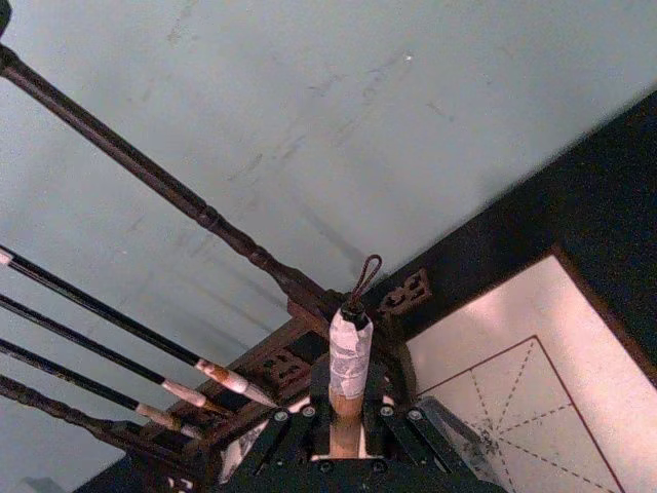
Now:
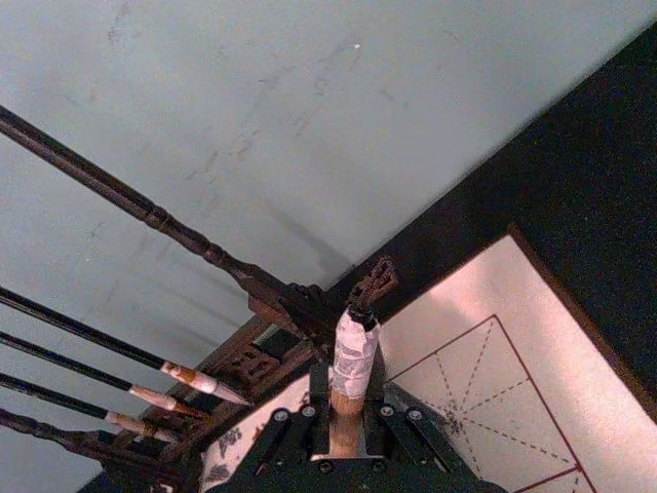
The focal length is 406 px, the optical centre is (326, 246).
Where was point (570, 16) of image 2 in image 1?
[628, 37]
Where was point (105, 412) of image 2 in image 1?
[136, 403]
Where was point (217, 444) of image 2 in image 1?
[237, 443]
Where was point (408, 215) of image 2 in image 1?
[444, 228]
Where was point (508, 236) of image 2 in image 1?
[551, 256]
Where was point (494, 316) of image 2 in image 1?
[534, 337]
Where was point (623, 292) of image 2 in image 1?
out of view
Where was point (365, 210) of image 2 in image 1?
[402, 220]
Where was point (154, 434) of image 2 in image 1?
[181, 429]
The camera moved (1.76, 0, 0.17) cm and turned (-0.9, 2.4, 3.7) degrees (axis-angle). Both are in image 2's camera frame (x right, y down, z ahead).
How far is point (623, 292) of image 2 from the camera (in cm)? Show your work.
Match in image 1: out of view, so can't triangulate
Estimated depth: about 22.4 cm
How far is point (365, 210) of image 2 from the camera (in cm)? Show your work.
Match in image 1: (402, 220)
Lens distortion: small
Without the rotation = (402, 220) rotated by (0.9, -2.4, -3.7) degrees = (383, 210)
Disparity in x = 383 - 365 = 18 px
Pixels from centre = 383 - 326 = 57 px
Depth = (focal length * move right - pixels from centre * move ahead) / disparity = (406 * 1.76 - 57 * 0.17) / 18 = (714.56 - 9.69) / 18 = 704.87 / 18 = 39.2 cm
